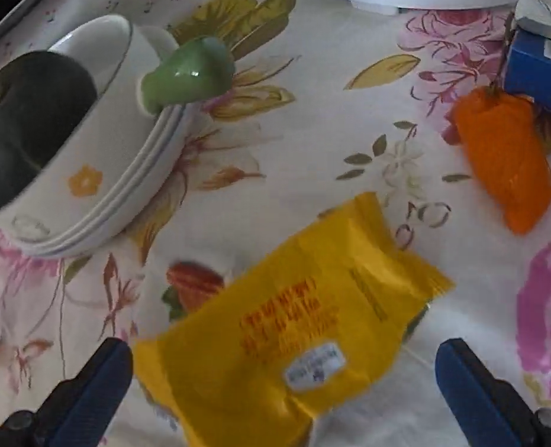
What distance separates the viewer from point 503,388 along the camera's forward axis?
0.073 metres

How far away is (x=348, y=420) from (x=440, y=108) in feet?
0.531

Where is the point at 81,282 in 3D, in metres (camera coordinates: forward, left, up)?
(0.200, 0.120, -0.035)

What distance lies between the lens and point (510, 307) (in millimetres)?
123

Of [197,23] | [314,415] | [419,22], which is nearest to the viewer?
[314,415]

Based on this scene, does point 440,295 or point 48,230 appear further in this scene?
point 48,230

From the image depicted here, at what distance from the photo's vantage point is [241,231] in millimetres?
180

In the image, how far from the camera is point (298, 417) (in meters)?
0.114

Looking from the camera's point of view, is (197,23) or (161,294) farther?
(197,23)

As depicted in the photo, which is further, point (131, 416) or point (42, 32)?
point (42, 32)

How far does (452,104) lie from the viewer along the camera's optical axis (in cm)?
17.7

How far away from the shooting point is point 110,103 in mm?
150

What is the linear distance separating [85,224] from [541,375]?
223 millimetres

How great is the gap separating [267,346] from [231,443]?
0.038 m

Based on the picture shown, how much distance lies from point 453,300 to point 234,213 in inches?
4.45

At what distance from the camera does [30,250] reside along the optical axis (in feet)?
0.603

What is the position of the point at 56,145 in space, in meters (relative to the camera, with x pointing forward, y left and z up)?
(0.156, 0.109, 0.040)

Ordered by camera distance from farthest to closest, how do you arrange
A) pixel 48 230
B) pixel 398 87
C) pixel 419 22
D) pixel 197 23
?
pixel 197 23, pixel 419 22, pixel 398 87, pixel 48 230

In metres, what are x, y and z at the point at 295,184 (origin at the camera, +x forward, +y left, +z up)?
(0.182, -0.010, 0.020)

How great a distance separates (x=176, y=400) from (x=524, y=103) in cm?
19.0

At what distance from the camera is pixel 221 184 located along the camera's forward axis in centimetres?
19.7

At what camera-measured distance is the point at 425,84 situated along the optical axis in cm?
18.9
